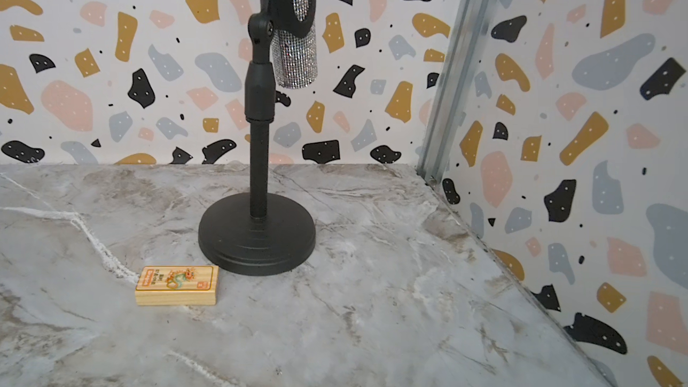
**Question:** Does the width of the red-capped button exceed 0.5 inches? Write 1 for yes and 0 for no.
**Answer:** I don't see any red-capped button in this image.

